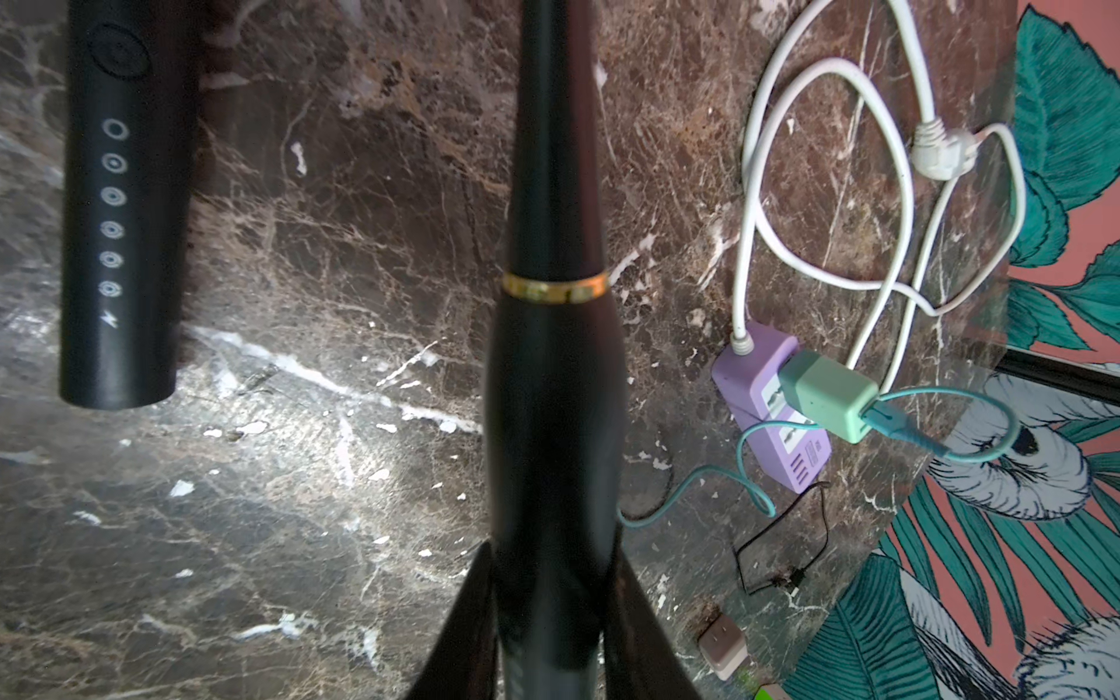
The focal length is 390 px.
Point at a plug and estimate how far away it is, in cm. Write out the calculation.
Position in the image: (721, 643)
Endpoints: (708, 663), (740, 630)
Apparent span = √((740 - 708)² + (663 - 630)²) = 46 px
Actual span ≈ 4.4 cm
Distance from the camera = focal length × actual span / apparent span = 390 × 4.4 / 46 = 37.3 cm
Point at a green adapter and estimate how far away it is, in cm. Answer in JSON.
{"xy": [826, 389], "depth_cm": 23.3}
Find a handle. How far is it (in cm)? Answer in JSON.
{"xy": [134, 39], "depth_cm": 9.4}
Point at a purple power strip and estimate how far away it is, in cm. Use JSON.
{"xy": [791, 450], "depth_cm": 30.4}
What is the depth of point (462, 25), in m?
0.143
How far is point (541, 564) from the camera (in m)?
0.062
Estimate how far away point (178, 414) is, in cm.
13.9
